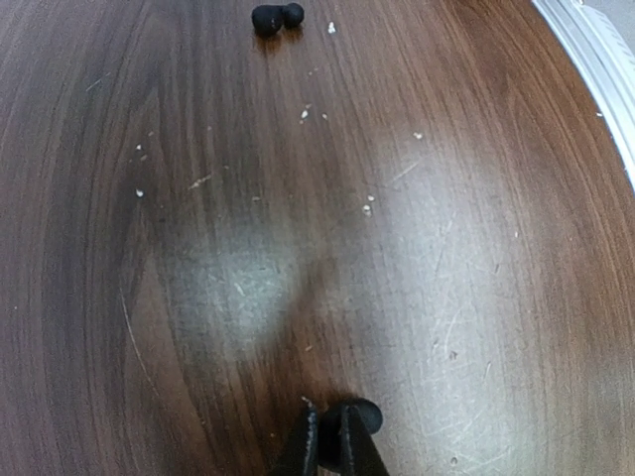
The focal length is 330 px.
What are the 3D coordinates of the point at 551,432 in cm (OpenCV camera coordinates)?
(10.1, 8.3, 11.1)

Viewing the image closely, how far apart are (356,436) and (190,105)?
13.9 centimetres

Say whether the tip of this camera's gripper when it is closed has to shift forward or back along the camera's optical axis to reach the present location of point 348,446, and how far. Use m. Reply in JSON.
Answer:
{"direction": "back", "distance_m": 0.023}

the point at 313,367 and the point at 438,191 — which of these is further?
the point at 438,191

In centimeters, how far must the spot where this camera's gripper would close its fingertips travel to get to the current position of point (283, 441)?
2.3

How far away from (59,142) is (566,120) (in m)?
0.274

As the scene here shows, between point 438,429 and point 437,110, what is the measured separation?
0.450 feet

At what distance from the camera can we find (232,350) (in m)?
0.108

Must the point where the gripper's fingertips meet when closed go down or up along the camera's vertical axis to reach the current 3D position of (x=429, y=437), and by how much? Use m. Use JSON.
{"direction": "down", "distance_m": 0.018}

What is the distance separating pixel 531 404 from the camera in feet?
0.373

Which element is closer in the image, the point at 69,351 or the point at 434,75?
the point at 69,351

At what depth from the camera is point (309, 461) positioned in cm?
6.5

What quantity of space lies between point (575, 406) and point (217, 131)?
20.4 centimetres

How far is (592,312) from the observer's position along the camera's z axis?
127 millimetres

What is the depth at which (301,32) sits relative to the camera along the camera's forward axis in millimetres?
145

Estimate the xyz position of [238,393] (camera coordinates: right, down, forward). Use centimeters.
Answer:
(-3.0, 5.0, 10.5)

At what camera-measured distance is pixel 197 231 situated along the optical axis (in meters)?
0.117

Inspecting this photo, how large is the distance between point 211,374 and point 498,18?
26.5 cm

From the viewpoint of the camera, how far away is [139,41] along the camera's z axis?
0.447 ft

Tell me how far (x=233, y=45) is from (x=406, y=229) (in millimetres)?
121

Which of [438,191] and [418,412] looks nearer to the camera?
[418,412]

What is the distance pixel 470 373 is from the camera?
11.5 cm

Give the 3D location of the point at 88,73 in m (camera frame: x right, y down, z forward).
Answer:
(-0.125, -0.092, 0.129)

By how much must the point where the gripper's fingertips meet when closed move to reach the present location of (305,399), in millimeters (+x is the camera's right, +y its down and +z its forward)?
(-8, -1, 14)

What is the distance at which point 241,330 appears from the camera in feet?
0.362
